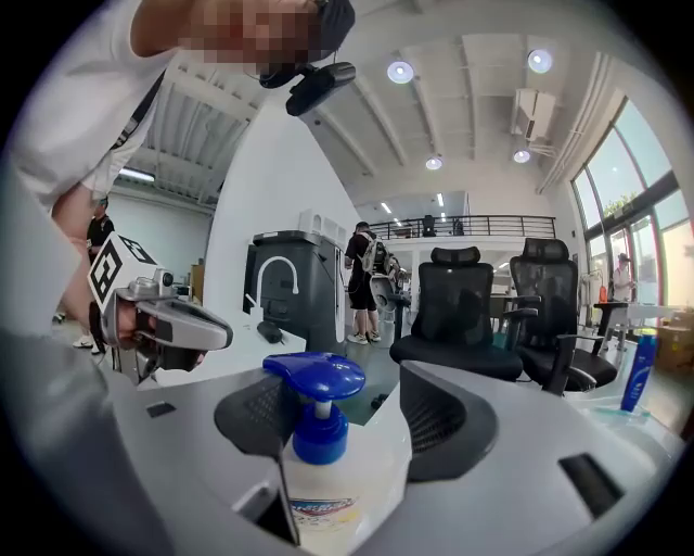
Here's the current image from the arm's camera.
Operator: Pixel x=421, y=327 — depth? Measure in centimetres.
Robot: Approximately 97.9 cm.
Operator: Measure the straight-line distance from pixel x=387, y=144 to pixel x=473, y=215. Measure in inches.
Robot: Approximately 149.0 in.
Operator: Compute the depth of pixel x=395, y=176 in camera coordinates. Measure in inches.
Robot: Approximately 219.2 in.
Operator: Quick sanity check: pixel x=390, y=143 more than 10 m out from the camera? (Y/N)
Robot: N.
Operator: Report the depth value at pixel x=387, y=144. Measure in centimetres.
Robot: Approximately 467.7 cm.
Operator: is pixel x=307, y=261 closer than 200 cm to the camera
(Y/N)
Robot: Y.
